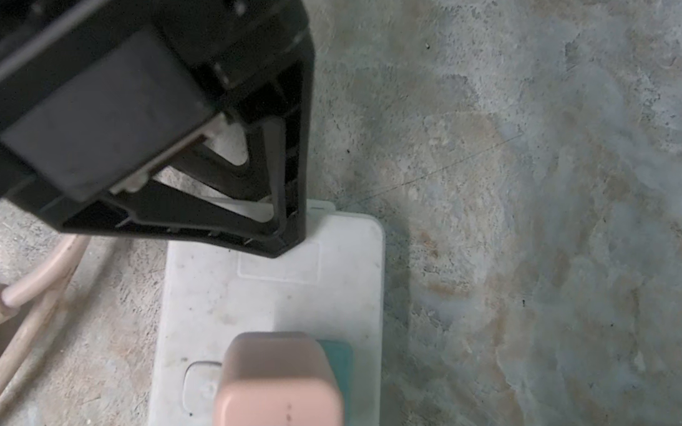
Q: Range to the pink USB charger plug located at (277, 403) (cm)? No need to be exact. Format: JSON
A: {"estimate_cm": 8}
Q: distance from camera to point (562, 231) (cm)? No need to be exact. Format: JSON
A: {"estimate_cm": 21}
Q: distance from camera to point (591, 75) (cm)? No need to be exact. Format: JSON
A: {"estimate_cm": 23}
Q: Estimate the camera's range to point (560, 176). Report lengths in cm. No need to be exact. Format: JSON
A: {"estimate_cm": 22}
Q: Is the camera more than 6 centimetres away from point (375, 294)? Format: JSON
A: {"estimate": true}
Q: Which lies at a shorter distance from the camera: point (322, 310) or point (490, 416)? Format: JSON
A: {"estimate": "point (322, 310)"}
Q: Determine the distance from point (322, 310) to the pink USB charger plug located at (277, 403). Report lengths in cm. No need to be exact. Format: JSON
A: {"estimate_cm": 7}
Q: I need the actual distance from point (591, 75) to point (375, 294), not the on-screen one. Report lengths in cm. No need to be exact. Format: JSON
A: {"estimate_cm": 16}
